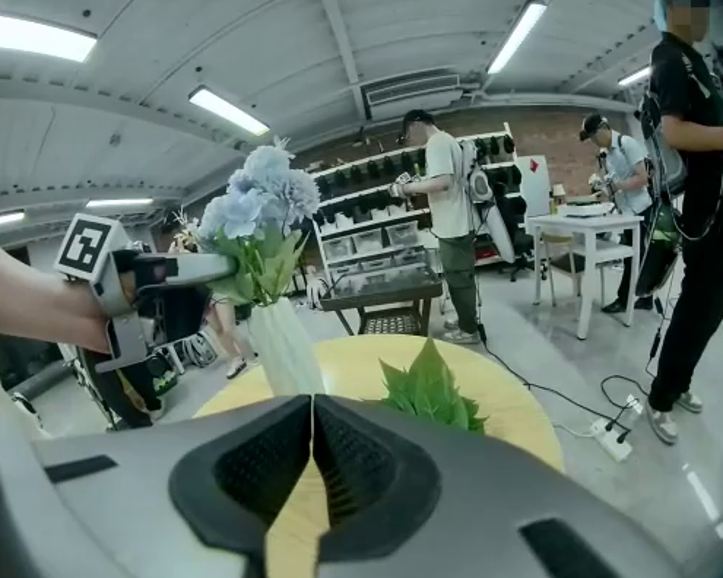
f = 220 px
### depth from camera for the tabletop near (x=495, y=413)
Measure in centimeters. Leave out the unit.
27

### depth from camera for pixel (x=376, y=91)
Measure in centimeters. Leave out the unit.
231

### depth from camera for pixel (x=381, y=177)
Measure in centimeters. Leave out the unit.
290

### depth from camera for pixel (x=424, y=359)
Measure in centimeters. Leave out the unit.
26

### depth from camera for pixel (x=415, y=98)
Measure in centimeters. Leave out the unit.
256

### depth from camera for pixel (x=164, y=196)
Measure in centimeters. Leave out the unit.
311

